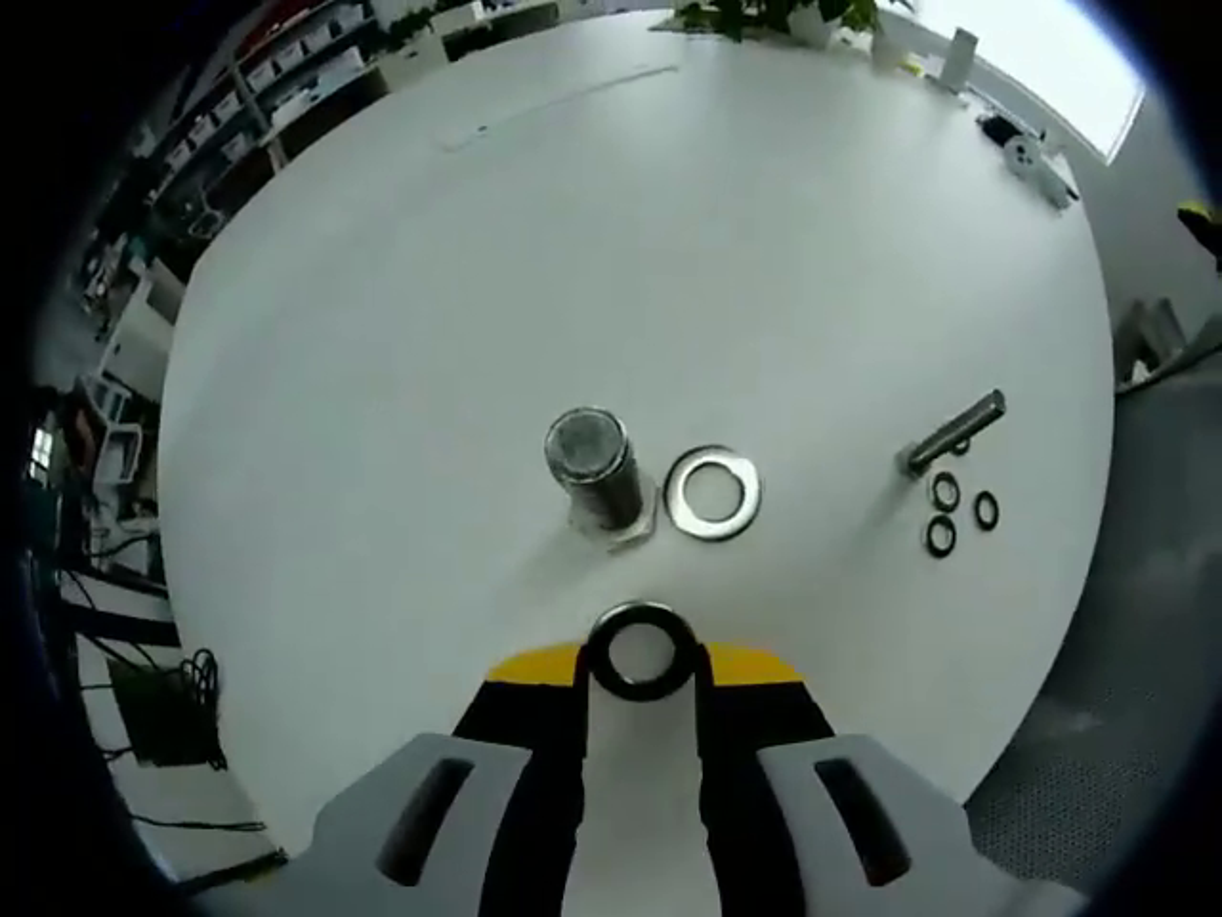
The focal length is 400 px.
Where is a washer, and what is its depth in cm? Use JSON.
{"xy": [711, 530], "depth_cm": 14.5}
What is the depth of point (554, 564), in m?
0.15
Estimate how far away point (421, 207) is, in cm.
23.0
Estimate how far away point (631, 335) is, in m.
0.17
